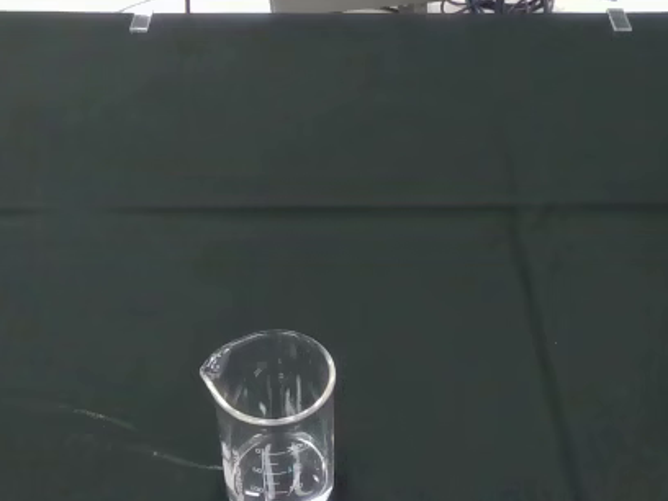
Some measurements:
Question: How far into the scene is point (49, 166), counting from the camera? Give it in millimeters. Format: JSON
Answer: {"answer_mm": 840}

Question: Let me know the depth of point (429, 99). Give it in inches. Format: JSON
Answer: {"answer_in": 36.3}

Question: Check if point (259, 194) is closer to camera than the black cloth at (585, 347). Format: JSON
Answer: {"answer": false}

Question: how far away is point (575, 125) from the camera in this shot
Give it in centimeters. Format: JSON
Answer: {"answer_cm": 89.0}

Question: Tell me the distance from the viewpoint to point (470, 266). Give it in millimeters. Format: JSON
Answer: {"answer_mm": 746}

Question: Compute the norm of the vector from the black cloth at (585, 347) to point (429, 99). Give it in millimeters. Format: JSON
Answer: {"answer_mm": 329}

